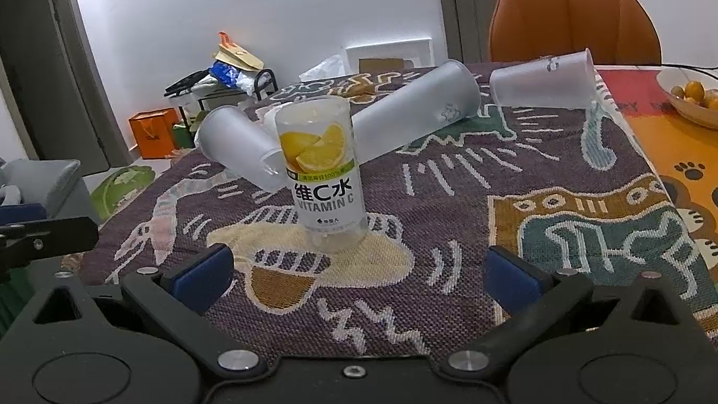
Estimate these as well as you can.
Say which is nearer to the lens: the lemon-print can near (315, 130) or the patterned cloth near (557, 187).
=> The lemon-print can is the nearer one.
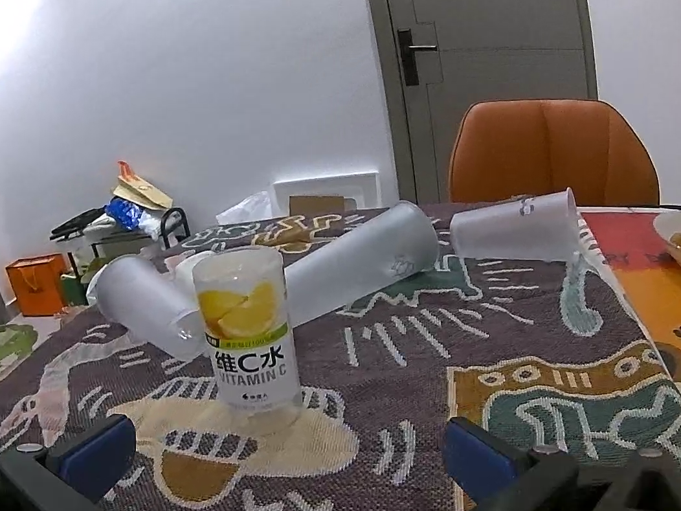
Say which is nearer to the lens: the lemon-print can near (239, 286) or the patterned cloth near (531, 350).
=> The lemon-print can is the nearer one.
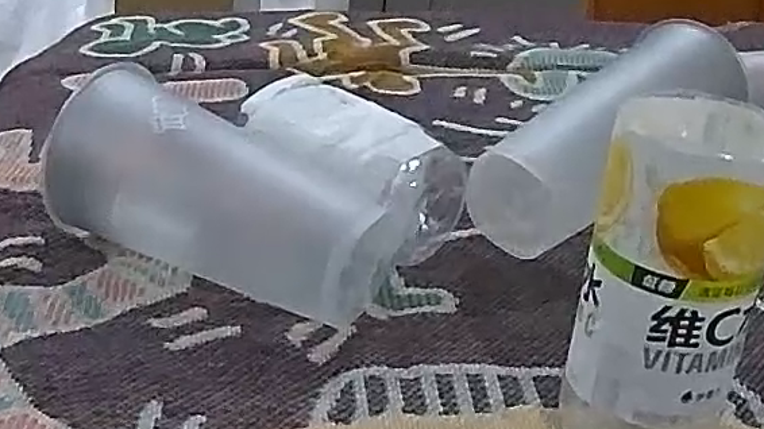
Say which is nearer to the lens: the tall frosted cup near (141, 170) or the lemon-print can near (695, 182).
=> The lemon-print can is the nearer one.
